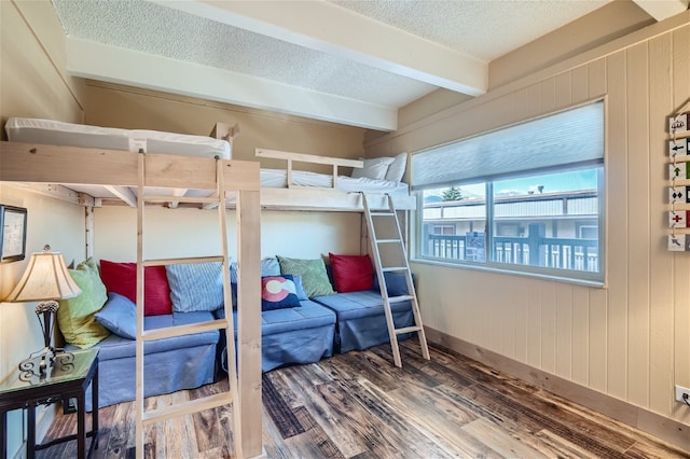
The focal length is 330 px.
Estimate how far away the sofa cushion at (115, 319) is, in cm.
231.4
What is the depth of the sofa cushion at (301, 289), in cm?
356.6
